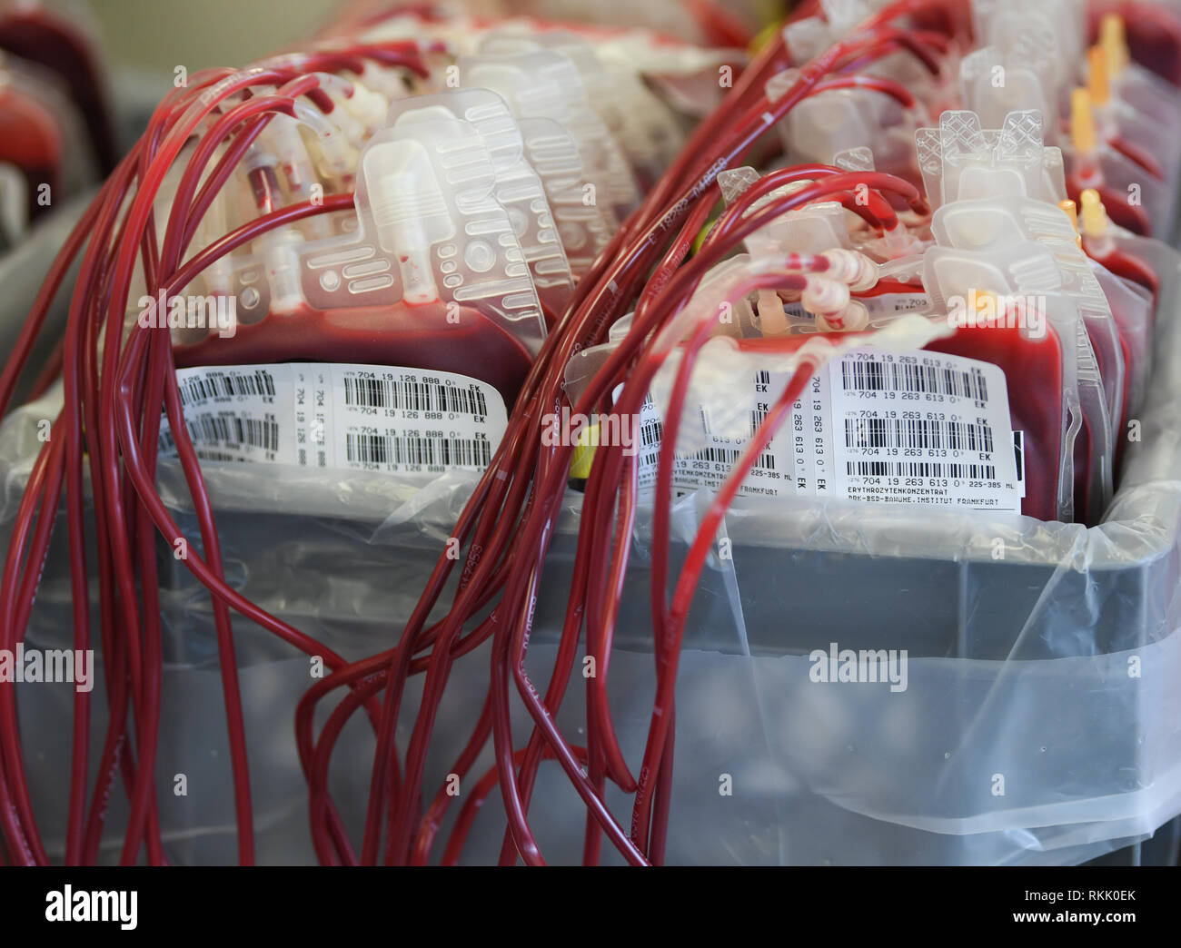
size winner the barcode label located at <860, 435> or the white plastic connector located at <408, 212>: the barcode label
the white plastic connector located at <408, 212> width (real): 2.1 cm
the printed barcode located at <917, 433> length estimate: 3.9 cm
the barcode label located at <860, 435>–the white plastic connector located at <408, 212> distance: 13.7 cm
